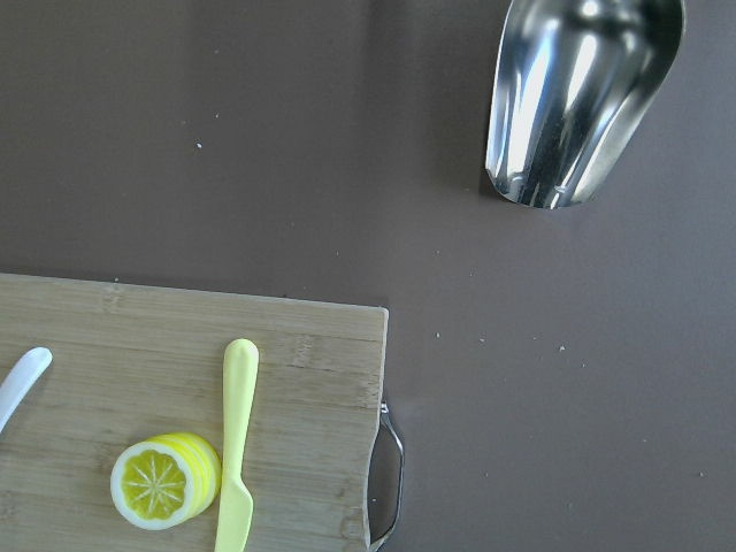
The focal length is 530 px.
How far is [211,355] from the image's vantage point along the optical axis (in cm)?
35.2

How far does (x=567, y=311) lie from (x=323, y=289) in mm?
159

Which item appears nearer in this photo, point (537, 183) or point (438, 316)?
point (537, 183)

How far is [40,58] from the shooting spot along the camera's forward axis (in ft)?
1.207

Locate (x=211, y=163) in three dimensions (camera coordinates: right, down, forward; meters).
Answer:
(-0.107, -0.075, 0.360)

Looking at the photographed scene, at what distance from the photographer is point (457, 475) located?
354mm

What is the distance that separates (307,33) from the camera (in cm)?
34.9

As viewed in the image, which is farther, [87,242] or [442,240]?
[87,242]

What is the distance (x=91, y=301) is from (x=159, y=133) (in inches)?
4.82

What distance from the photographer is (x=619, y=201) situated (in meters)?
0.336

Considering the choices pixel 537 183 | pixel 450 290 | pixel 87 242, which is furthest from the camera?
pixel 87 242

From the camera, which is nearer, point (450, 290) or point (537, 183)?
point (537, 183)

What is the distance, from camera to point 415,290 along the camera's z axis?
35.1cm

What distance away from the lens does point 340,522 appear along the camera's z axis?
351mm

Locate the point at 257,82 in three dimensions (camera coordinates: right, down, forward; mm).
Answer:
(-75, -128, 354)

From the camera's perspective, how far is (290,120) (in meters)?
0.354

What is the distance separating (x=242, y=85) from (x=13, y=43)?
0.552 feet

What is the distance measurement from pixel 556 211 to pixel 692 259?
0.090 metres

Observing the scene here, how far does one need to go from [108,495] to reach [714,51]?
1.603 feet

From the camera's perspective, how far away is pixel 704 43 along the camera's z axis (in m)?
0.326

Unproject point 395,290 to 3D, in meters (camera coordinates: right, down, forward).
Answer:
(0.017, 0.011, 0.353)

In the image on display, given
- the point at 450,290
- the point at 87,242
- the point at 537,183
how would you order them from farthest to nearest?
the point at 87,242, the point at 450,290, the point at 537,183

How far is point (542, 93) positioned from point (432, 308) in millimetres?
148
